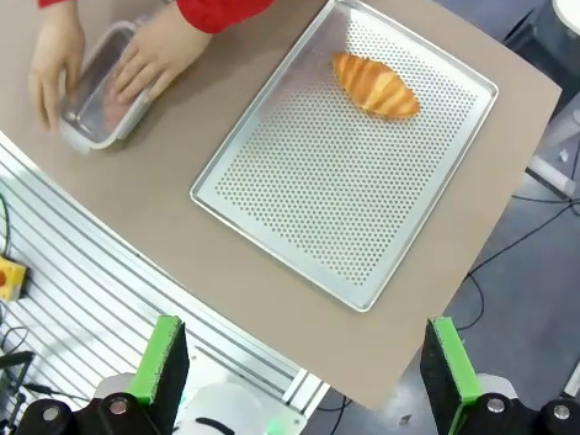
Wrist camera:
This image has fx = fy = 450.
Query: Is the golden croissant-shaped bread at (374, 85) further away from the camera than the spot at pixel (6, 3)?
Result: No
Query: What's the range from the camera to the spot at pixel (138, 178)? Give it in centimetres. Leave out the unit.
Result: 65.7
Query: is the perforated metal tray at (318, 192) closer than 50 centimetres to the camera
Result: No
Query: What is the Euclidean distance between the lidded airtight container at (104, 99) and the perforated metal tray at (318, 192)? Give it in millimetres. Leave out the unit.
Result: 369
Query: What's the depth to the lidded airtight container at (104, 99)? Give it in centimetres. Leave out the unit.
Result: 65.1
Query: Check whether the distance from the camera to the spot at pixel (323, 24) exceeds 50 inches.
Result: No
